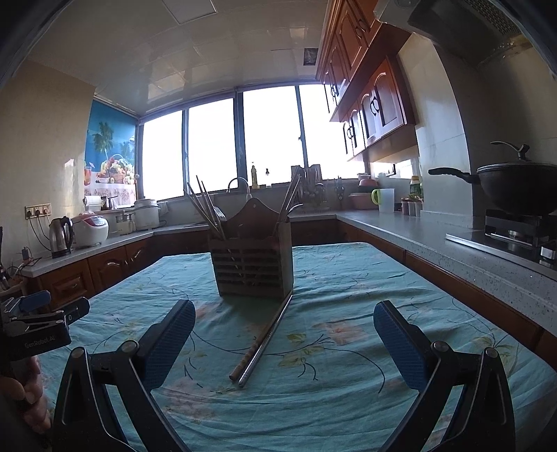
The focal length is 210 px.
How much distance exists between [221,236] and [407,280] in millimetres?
380

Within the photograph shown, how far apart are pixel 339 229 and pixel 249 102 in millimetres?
1772

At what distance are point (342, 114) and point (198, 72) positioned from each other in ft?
4.83

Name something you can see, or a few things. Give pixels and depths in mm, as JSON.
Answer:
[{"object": "wooden chopstick", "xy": [256, 344], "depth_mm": 244}, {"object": "wooden utensil holder", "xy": [252, 271], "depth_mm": 381}]

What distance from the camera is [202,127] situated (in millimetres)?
2092

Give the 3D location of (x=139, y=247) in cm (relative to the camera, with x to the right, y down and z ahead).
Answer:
(-106.0, 6.8, 132.4)

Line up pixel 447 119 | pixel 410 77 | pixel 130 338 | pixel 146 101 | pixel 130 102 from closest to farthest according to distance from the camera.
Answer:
1. pixel 130 338
2. pixel 447 119
3. pixel 410 77
4. pixel 130 102
5. pixel 146 101

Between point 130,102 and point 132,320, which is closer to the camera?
point 132,320

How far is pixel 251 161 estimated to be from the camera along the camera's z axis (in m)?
2.12

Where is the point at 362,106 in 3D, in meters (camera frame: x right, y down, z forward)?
(0.572, -0.955, 1.263)

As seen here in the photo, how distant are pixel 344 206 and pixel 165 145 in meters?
2.13

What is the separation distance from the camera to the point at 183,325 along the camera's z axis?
0.287ft

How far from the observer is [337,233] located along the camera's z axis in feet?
4.73

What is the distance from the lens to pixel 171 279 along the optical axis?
1.716 feet

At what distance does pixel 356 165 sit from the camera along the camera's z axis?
6.790 ft

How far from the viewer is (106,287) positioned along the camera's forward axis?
94.9cm

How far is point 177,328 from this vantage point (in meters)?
0.08

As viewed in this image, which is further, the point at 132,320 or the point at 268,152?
the point at 268,152
